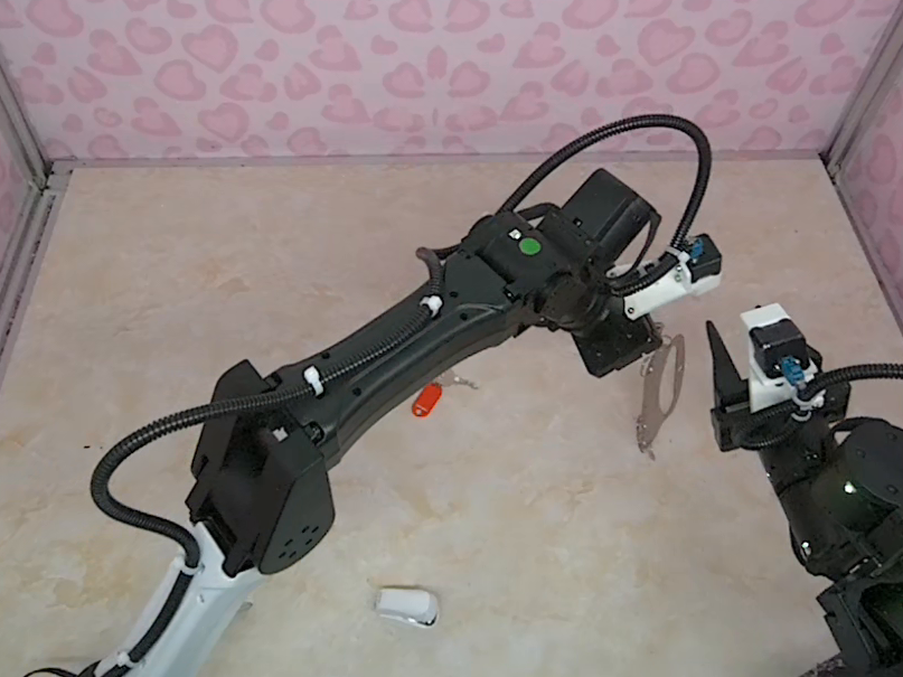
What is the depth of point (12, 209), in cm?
121.5
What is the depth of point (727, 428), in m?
0.66
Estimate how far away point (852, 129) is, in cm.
119.3
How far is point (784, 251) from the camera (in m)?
1.13
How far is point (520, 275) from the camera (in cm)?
59.6
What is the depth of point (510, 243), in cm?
61.8
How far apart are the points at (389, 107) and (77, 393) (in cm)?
55.6
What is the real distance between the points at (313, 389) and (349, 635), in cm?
41.0
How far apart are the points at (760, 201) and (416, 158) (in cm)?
49.6
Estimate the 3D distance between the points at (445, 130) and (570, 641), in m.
0.69
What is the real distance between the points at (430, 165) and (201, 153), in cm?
34.2
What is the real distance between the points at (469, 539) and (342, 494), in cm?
14.4
